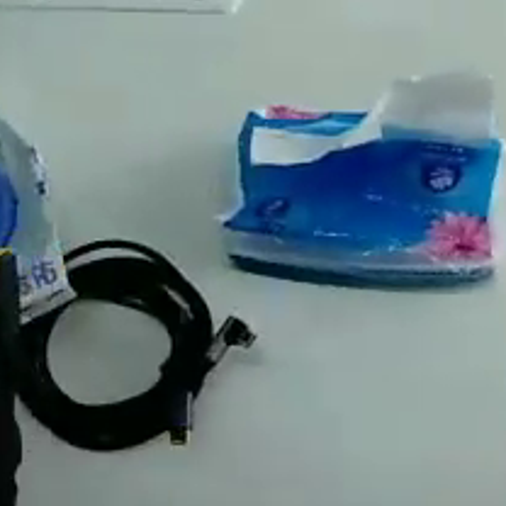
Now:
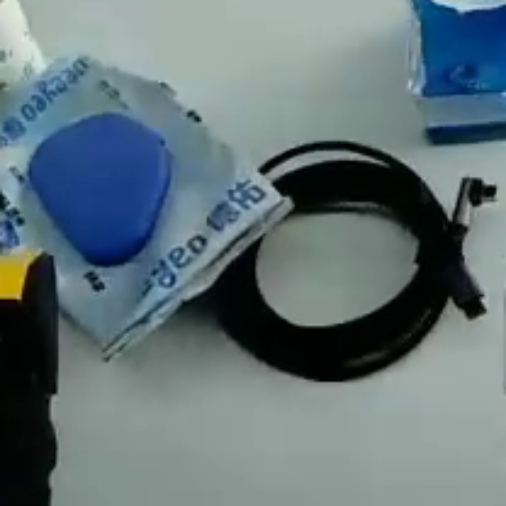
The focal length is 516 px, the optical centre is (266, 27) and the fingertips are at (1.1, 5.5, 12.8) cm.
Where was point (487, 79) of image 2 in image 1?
[294, 223]
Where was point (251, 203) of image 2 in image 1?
[44, 283]
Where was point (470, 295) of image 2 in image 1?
[181, 424]
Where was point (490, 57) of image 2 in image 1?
[309, 199]
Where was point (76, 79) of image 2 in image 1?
out of view
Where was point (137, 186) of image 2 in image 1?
out of view
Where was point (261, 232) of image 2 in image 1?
[46, 309]
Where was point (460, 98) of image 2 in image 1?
[263, 237]
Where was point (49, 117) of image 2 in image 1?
out of view
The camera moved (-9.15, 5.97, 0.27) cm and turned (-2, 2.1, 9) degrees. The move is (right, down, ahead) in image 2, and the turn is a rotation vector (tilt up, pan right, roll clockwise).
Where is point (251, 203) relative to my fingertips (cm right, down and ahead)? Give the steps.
Match in image 1: (44, 283)
Lens distortion: too large to triangulate
Depth ≈ 21.6 cm
Right of the camera ≈ -0.7 cm
Down from the camera ≈ 7.7 cm
Offset = (right, down, depth) - fingertips = (-0.7, 7.7, 21.6) - (1.1, 5.5, 12.8) = (-1.8, 2.2, 8.8) cm
Between the fingers? no
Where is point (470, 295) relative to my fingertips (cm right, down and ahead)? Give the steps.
Match in image 1: (181, 424)
Lens distortion: too large to triangulate
Depth ≈ 16.2 cm
Right of the camera ≈ 7.6 cm
Down from the camera ≈ 10.0 cm
Offset = (right, down, depth) - fingertips = (7.6, 10.0, 16.2) - (1.1, 5.5, 12.8) = (6.5, 4.5, 3.4) cm
Between the fingers? no
